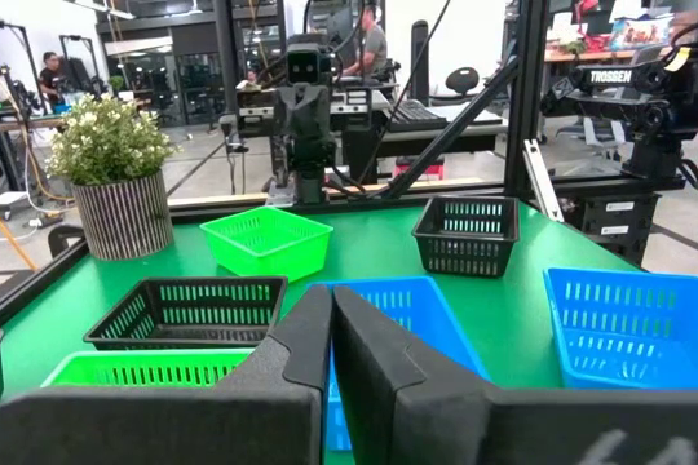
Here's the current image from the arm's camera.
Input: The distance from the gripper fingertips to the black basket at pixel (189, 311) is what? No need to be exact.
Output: 349 millimeters
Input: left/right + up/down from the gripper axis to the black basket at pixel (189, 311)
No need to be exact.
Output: left: 117 millimeters, down: 167 millimeters
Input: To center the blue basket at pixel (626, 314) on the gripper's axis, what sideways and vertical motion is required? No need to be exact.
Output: right: 275 millimeters, down: 129 millimeters
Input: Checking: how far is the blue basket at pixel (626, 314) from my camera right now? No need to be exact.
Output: 354 millimeters
